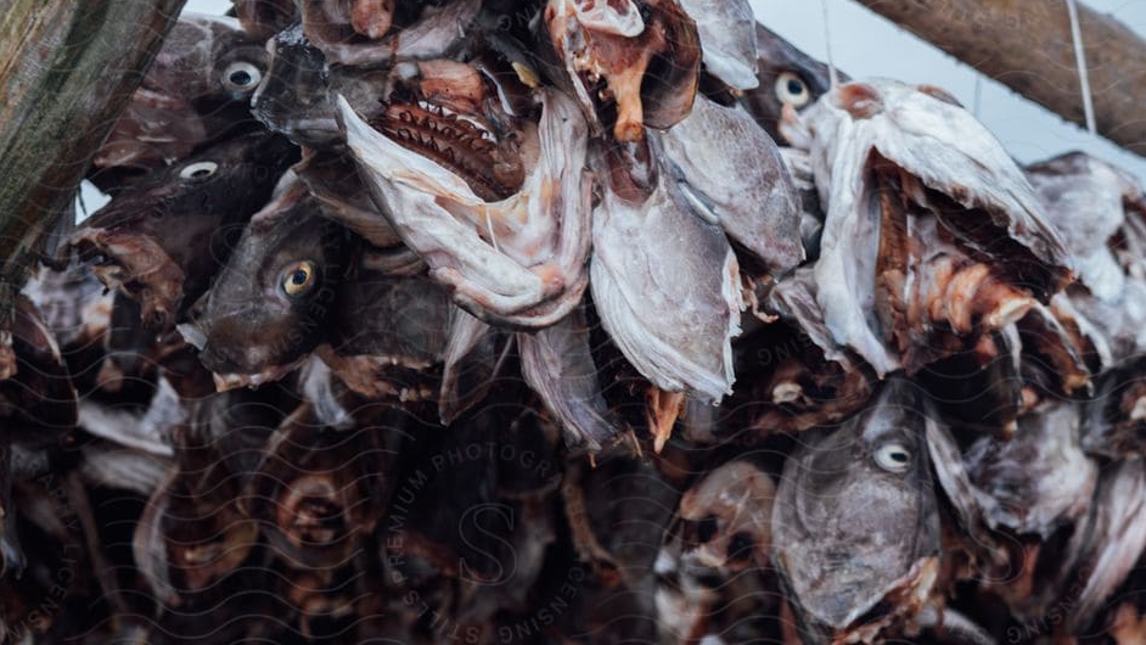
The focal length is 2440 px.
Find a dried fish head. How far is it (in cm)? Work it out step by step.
Location: (922, 226)
Opposite edges: (857, 84), (975, 348)
Apparent size = √((975 - 857)² + (348 - 84)²) = 289 px
Actual size ≈ 22.0 cm
Depth = focal length · actual size / apparent size = 2440 · 22.0 / 289 = 185.7 cm
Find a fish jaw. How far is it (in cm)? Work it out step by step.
Location: (486, 233)
Opposite edges: (346, 140), (584, 263)
Apparent size = √((584 - 346)² + (263 - 140)²) = 268 px
Actual size ≈ 17.0 cm
Depth = focal length · actual size / apparent size = 2440 · 17.0 / 268 = 154.8 cm
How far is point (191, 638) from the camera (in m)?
2.459
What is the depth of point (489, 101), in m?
1.630
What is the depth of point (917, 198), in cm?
184.4
